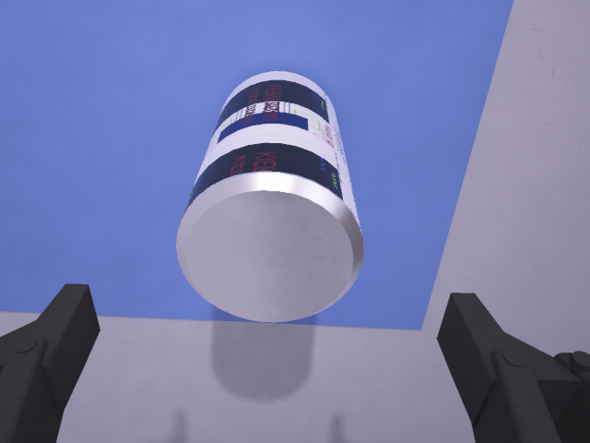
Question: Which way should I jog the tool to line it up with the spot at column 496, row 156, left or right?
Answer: Measured against the claw, the spot at column 496, row 156 lies right.

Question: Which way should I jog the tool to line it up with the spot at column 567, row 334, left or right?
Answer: Measured against the claw, the spot at column 567, row 334 lies right.

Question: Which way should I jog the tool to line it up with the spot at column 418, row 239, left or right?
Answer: Measured against the claw, the spot at column 418, row 239 lies right.

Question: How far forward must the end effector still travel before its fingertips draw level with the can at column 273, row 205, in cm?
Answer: Projected onto the approach axis, the distance from the fingertips to the can at column 273, row 205 comes to 3.0 centimetres.

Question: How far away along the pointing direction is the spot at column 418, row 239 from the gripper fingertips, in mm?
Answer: Counting only the direction the gripper points, the spot at column 418, row 239 is ahead of the jaw tips by 151 millimetres.

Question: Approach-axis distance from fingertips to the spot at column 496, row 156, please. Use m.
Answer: Ignoring sideways offset, the spot at column 496, row 156 is ahead of the fingertips along the approach axis by 0.150 metres.

